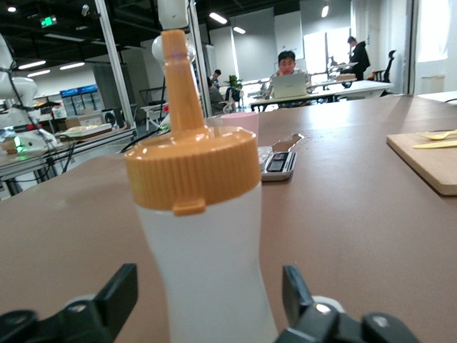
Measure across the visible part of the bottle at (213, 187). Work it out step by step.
Actual size ≈ 5.2 cm
Endpoints: (133, 196), (261, 182)
Size in the image = √((261 − 133)² + (196 − 182)²) = 129 px
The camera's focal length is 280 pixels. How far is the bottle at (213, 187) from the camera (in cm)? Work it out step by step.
Depth = focal length × actual size ÷ size in the image = 280 × 5.2 ÷ 129 = 11.3 cm
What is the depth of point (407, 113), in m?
0.958
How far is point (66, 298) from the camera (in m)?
0.274
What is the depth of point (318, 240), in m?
0.310
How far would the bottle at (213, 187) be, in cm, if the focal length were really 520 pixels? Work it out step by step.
Depth = focal length × actual size ÷ size in the image = 520 × 5.2 ÷ 129 = 21.0 cm
